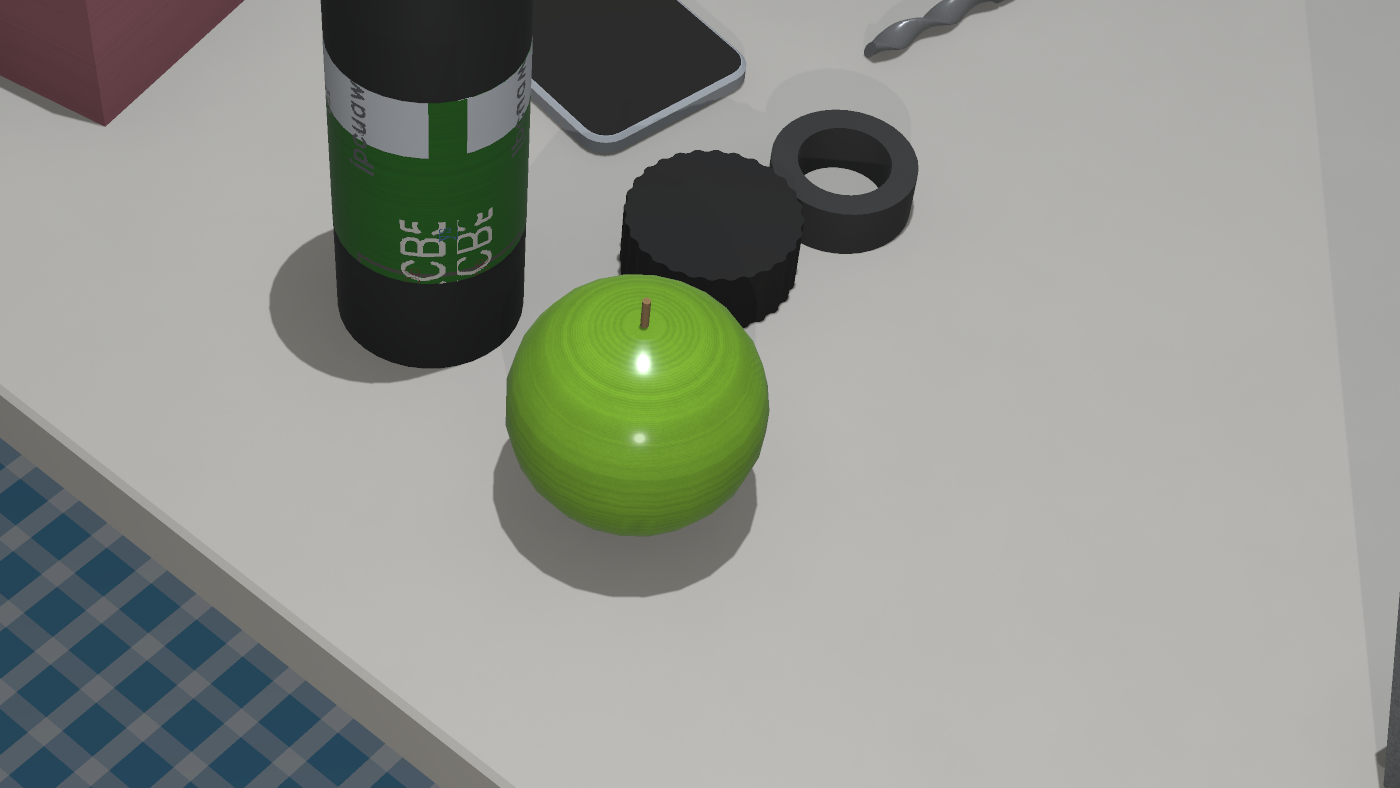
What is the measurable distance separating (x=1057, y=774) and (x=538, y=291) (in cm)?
23.3

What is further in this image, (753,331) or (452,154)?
(753,331)

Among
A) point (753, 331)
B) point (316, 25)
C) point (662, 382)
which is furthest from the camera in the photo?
point (316, 25)

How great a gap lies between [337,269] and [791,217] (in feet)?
0.483

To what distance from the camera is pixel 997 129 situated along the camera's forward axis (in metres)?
0.845

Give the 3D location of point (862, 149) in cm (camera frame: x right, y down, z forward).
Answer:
(5.6, -8.4, 81.6)

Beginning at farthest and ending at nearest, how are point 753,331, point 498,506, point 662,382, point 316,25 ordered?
point 316,25 > point 753,331 > point 498,506 > point 662,382

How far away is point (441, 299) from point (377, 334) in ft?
0.098

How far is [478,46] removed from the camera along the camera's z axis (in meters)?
0.655

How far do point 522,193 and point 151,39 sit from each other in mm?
171

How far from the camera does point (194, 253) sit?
2.549ft

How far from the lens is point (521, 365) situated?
2.257ft

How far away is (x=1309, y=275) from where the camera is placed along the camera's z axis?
2.660 ft

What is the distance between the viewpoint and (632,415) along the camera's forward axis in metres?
0.666

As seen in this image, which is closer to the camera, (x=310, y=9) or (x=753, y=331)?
(x=753, y=331)

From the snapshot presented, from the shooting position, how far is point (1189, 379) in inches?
30.56

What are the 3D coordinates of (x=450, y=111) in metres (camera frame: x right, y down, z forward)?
(-0.070, -0.079, 0.669)

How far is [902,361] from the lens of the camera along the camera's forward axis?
0.771 meters

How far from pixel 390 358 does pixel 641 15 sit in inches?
7.05

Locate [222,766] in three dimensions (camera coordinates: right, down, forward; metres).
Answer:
(-0.272, 0.212, 1.355)

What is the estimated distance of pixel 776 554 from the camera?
0.718 m

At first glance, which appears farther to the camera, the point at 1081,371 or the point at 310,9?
the point at 310,9

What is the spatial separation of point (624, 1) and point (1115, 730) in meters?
0.329
